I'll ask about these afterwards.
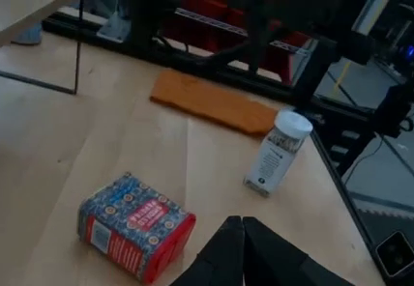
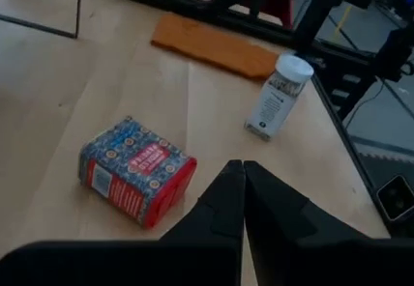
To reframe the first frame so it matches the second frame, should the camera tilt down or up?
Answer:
down
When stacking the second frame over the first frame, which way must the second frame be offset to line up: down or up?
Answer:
down
